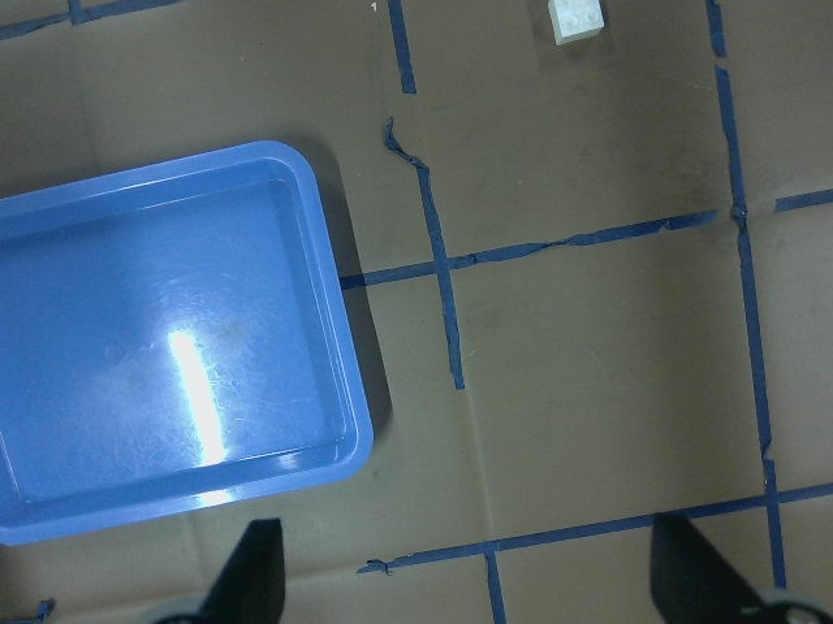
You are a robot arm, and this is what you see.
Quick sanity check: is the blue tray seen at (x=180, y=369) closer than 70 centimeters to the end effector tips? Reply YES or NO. YES.
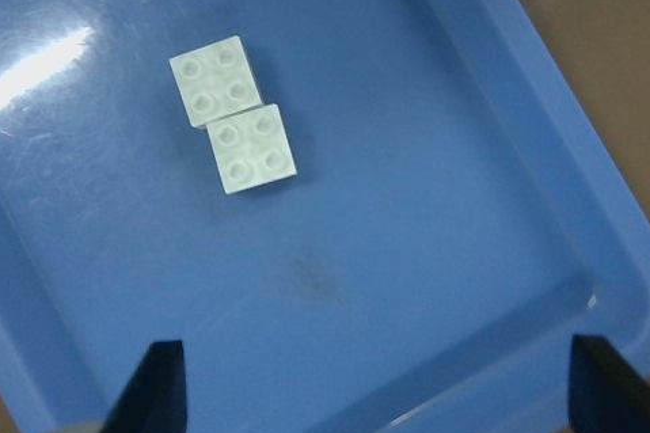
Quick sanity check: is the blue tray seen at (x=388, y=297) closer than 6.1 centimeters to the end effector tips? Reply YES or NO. NO.
